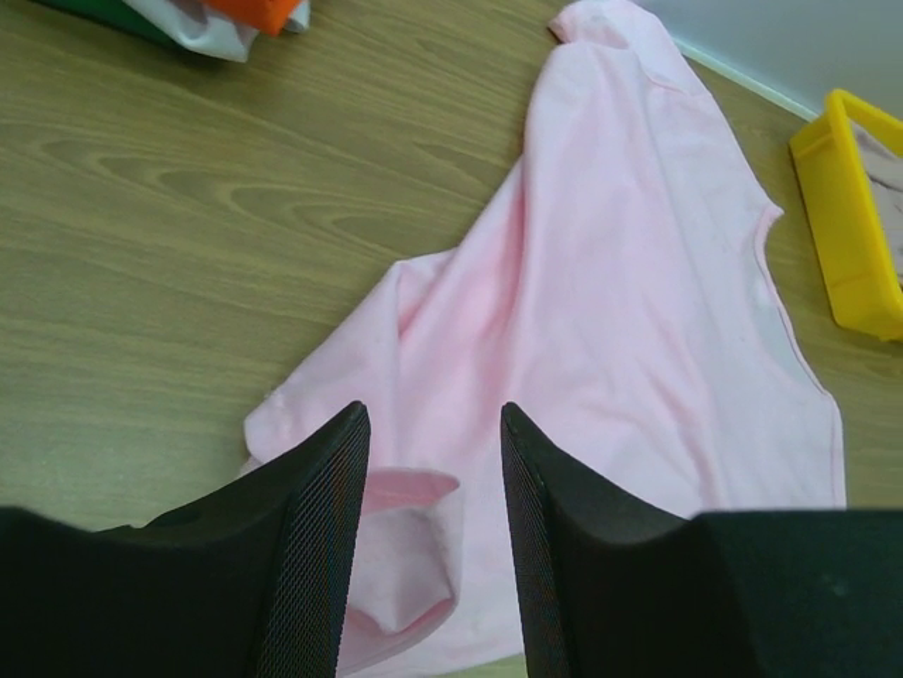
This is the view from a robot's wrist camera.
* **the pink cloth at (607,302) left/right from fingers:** 11.5 cm to the right
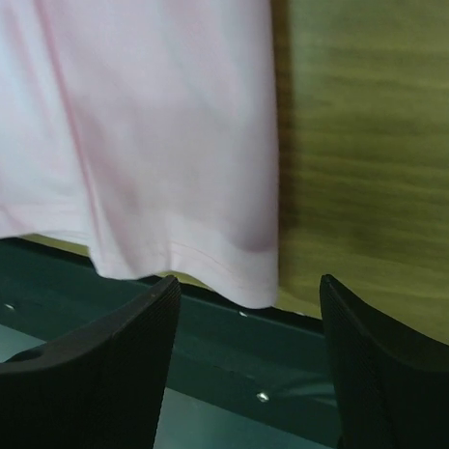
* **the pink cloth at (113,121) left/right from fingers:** 5.8 cm to the left
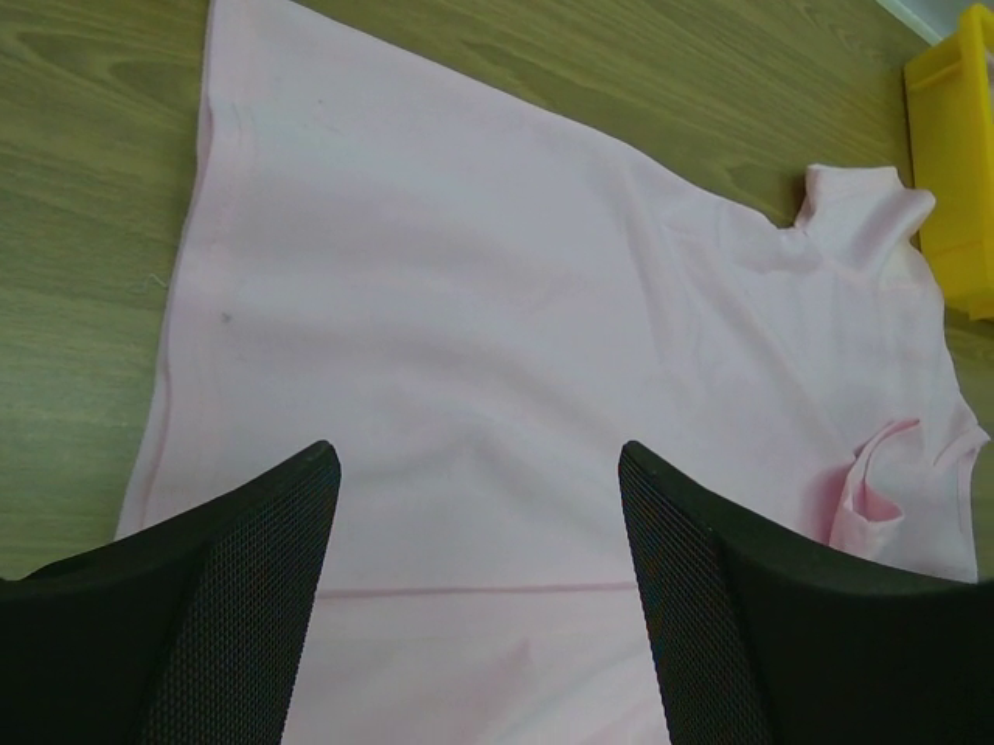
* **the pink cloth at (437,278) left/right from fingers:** 2.2 cm to the left
